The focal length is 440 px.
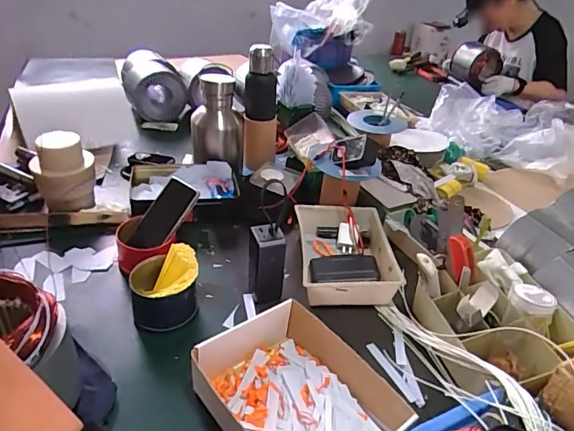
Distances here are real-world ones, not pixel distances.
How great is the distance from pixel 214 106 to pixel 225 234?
0.293 metres

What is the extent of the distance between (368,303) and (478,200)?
559 mm

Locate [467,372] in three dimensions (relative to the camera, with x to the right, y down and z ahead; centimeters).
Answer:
(25.4, 21.9, 61.9)

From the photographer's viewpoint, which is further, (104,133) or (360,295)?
(104,133)

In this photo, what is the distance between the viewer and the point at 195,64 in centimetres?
143.7

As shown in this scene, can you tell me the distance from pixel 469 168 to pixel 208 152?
2.167 feet

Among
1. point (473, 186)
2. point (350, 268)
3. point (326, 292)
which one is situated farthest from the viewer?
point (473, 186)

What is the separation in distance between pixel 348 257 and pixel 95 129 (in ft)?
2.614

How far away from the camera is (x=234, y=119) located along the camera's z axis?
3.430 feet

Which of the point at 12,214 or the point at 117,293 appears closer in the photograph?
the point at 117,293

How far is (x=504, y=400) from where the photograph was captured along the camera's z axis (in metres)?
0.531

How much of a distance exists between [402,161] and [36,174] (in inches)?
31.17

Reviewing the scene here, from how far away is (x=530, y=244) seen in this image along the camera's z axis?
0.793 metres

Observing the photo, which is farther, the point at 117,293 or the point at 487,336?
the point at 117,293

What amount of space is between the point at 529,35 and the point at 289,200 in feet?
4.216

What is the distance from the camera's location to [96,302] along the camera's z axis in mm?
748

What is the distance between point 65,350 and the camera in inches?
24.74

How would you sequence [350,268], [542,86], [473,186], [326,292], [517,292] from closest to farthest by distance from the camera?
[517,292]
[326,292]
[350,268]
[473,186]
[542,86]

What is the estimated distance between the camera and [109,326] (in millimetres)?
713

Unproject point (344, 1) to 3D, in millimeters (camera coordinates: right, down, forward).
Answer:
(216, -806, 1652)

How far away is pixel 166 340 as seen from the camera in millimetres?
694

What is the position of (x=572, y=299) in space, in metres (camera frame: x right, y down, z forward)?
(0.447, 0.132, 0.683)

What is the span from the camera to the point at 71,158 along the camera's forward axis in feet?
2.979
